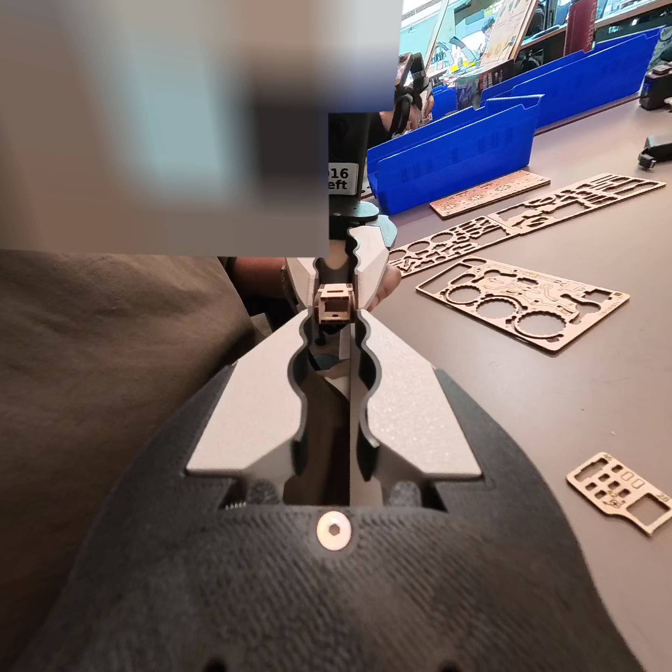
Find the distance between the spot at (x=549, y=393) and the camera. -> About 0.198 meters
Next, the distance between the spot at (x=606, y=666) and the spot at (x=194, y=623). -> About 0.057 meters
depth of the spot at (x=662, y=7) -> About 1.627 meters
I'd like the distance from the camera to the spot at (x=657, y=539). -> About 0.130 meters
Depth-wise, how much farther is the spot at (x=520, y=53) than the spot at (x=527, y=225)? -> About 2.701 meters
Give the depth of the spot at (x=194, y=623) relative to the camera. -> About 0.040 meters
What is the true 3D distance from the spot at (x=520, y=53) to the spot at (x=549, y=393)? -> About 4.627 meters
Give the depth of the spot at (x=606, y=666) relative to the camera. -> About 0.038 meters
